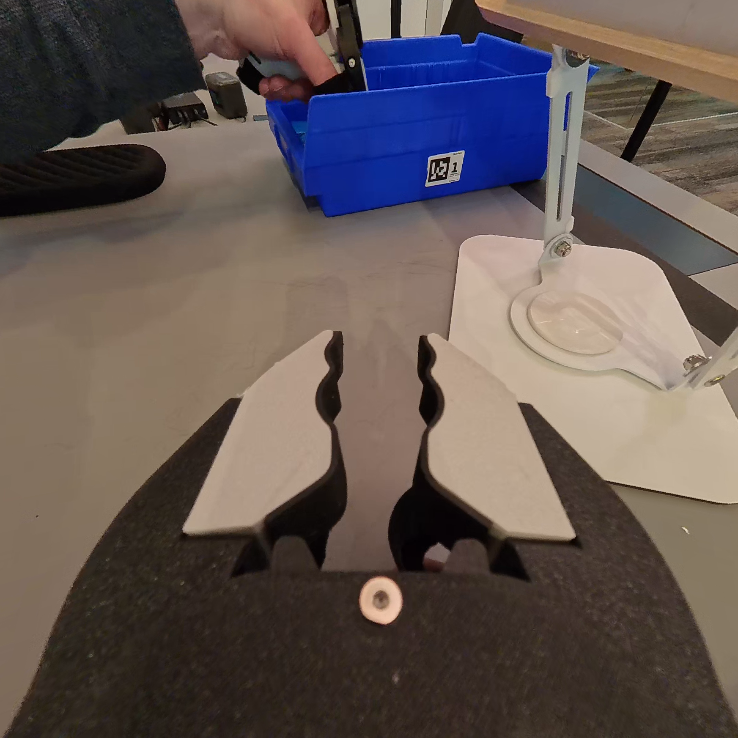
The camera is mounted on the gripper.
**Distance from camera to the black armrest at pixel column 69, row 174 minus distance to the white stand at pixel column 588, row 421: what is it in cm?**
18.1

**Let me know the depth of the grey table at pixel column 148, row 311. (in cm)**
26.7

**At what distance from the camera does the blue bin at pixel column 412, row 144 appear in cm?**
31.4

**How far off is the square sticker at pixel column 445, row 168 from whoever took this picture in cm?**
34.5

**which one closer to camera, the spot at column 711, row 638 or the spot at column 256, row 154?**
spot at column 711, row 638

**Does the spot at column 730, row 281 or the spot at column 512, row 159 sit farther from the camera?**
spot at column 512, row 159

